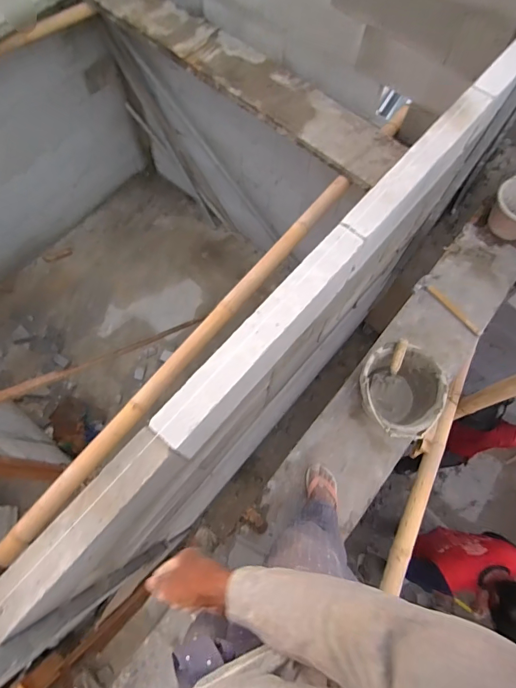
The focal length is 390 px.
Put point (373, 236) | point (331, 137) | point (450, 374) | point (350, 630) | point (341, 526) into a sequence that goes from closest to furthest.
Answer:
point (350, 630) → point (373, 236) → point (341, 526) → point (450, 374) → point (331, 137)

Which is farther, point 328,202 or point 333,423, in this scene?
point 328,202

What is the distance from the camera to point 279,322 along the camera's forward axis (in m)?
0.81

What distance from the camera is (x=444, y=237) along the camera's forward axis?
2.53 m

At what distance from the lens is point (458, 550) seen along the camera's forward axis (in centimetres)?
198.0

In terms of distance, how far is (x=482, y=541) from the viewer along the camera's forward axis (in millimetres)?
2011

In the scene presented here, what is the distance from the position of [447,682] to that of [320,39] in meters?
2.71

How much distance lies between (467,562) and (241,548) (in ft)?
4.53

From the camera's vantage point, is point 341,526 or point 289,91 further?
point 289,91

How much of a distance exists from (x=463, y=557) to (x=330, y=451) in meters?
1.12

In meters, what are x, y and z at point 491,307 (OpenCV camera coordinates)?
(0.979, -0.152, 1.634)

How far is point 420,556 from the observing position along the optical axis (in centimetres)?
200.5

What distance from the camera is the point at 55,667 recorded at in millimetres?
1175

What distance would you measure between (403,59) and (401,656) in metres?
2.44

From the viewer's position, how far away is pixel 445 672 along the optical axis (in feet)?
0.84

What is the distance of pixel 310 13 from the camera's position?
210.4cm

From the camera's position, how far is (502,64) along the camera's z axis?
120.0cm

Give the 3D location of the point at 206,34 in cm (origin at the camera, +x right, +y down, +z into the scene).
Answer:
(-30.3, -183.2, 230.6)

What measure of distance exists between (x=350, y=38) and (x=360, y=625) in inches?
101.39

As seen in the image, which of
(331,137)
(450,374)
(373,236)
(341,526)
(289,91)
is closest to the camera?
(373,236)

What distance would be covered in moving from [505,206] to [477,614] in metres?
2.19

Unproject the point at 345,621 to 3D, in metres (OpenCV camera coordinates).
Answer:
(0.080, 0.252, 0.354)

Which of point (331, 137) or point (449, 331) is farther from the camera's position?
point (331, 137)
